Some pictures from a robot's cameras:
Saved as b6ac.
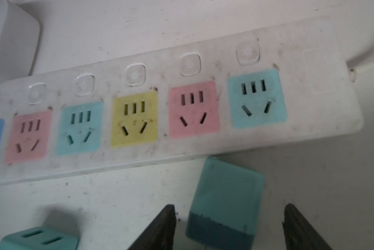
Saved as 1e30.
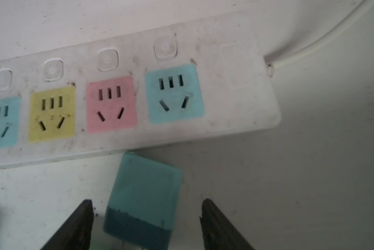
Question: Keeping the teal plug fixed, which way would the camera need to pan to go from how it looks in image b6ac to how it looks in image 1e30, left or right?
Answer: right

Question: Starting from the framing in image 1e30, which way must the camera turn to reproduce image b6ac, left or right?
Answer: left

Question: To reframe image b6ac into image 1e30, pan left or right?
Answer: right

